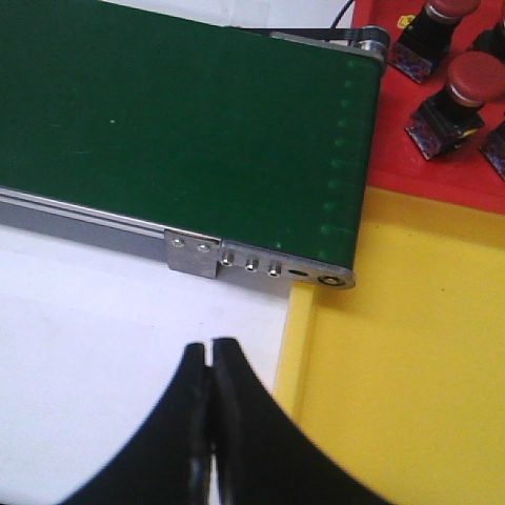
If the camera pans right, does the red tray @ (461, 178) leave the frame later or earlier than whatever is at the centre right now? later
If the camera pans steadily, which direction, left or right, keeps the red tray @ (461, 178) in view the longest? right
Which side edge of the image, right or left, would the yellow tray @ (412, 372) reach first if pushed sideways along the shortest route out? right
